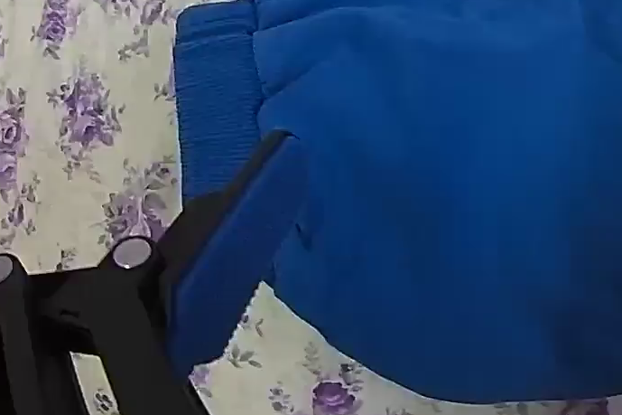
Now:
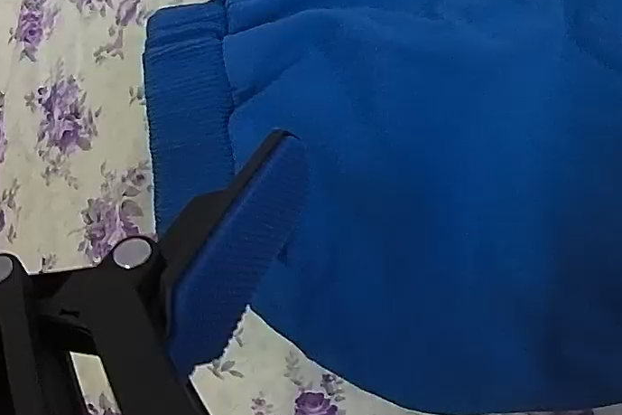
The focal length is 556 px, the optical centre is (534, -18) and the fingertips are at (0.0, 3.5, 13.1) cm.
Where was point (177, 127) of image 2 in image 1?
[206, 119]
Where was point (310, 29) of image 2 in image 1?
[338, 26]
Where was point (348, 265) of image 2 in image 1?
[373, 253]
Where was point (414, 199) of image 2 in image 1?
[435, 190]
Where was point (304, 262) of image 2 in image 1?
[328, 250]
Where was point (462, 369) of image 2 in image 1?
[481, 357]
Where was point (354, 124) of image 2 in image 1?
[376, 119]
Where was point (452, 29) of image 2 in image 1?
[475, 28]
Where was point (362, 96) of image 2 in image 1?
[389, 90]
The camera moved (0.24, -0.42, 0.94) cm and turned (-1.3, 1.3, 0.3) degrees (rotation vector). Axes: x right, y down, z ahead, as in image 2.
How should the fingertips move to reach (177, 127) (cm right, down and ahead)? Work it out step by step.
Same point in image 1: (206, 119)
Lens distortion: too large to triangulate
Estimated depth: about 15.3 cm
Right of the camera: about -11.9 cm
Down from the camera: about 4.8 cm
Offset = (right, down, depth) - fingertips = (-11.9, 4.8, 15.3) - (0.0, 3.5, 13.1) = (-11.9, 1.3, 2.2) cm
Would closing now pinch that exact spot? no
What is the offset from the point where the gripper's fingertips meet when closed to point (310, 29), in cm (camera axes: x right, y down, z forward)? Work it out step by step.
Same point in image 1: (338, 26)
Lens distortion: too large to triangulate
Estimated depth: about 17.1 cm
Right of the camera: about -7.3 cm
Down from the camera: about 1.5 cm
Offset = (right, down, depth) - fingertips = (-7.3, 1.5, 17.1) - (0.0, 3.5, 13.1) = (-7.3, -2.0, 4.0) cm
Would closing now pinch that exact spot? no
